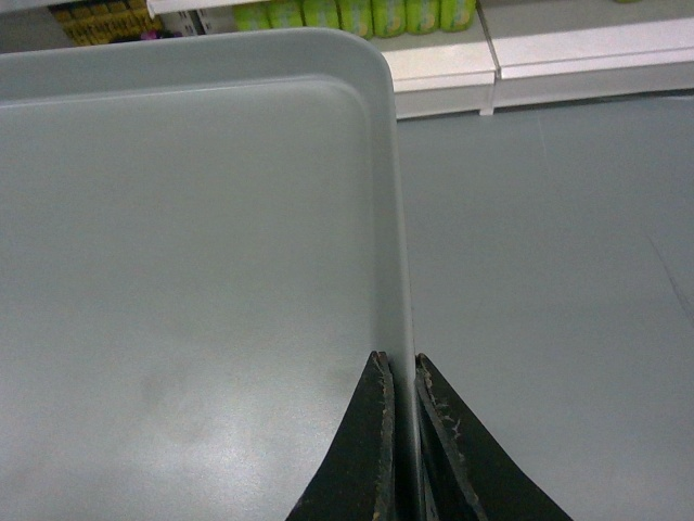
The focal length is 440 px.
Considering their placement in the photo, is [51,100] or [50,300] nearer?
[50,300]

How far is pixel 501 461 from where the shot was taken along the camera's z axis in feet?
0.22

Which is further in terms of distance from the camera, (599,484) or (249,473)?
(599,484)

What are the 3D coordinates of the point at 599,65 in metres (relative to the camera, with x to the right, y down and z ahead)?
(0.662, -0.549, 1.165)

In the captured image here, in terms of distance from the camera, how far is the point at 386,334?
110 millimetres

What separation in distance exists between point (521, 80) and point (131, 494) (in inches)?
53.91

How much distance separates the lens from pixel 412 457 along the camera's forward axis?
0.09 m

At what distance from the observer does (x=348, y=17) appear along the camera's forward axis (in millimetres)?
1264

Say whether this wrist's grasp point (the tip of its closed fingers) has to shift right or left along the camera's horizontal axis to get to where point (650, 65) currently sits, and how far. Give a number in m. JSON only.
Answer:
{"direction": "right", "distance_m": 0.799}

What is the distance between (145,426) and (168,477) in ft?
0.04

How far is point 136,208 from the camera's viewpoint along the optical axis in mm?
138

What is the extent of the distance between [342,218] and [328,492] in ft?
0.27

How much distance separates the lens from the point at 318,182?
13.2 cm

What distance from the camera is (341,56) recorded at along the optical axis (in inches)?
6.09

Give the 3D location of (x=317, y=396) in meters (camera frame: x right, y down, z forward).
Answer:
(-0.009, 0.030, 0.102)

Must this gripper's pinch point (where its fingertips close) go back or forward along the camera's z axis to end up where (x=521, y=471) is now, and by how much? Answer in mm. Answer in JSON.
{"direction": "back", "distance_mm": 35}

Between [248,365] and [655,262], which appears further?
[655,262]

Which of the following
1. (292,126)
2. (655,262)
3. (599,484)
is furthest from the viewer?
(655,262)

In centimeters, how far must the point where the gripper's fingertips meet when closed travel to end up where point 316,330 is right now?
2.2

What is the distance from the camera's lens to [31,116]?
0.16m

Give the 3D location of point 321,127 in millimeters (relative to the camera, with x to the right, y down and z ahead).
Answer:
(-11, -48, 147)

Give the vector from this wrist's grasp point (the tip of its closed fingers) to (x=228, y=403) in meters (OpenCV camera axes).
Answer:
(-0.039, 0.009, 0.002)

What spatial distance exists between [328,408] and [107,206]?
99 millimetres

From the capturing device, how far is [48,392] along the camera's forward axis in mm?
109

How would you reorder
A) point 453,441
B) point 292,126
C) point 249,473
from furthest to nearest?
point 292,126 → point 249,473 → point 453,441

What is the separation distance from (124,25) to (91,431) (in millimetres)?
1702
